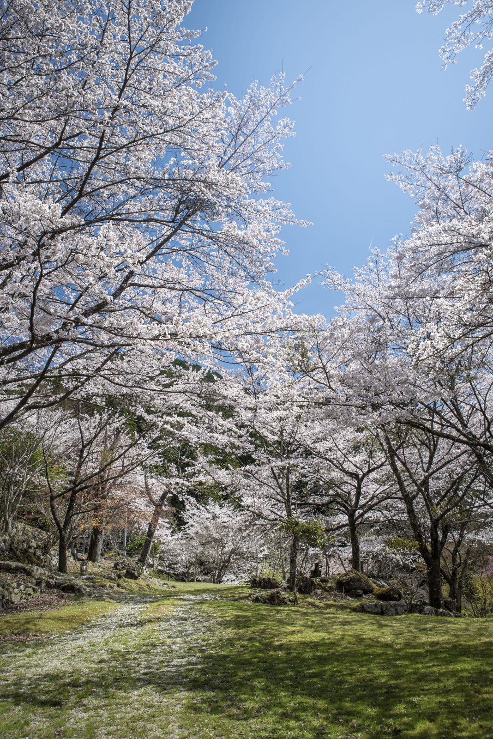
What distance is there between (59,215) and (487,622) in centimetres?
911

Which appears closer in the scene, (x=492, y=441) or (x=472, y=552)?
(x=492, y=441)

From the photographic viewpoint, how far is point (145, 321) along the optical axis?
554cm

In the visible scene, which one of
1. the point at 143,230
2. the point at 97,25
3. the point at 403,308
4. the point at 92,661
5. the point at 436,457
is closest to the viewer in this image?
the point at 97,25

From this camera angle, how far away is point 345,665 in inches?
173

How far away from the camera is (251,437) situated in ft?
45.9

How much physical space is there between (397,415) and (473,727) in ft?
10.7

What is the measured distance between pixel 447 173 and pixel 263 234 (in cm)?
398

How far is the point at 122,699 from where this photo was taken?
11.5 ft

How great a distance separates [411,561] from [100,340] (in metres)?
14.5

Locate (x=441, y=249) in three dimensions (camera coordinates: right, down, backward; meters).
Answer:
(2.91, -1.79, -5.76)

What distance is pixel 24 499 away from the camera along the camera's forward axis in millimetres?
16203

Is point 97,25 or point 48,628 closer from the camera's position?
point 97,25

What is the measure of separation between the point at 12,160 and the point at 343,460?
11343 millimetres

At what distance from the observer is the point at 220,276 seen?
17.5 ft

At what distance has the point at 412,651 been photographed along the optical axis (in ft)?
15.6

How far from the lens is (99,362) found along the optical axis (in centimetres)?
690

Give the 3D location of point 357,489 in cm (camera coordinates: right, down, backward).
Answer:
(327, 354, -1134)

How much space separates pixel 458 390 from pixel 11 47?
840 cm

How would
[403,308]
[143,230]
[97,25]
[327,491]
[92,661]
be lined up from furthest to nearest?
[327,491] → [403,308] → [143,230] → [92,661] → [97,25]

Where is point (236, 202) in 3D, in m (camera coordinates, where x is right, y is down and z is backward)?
(-0.13, -2.04, -4.71)

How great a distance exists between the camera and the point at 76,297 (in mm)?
5125

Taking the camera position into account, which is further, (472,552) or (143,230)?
(472,552)
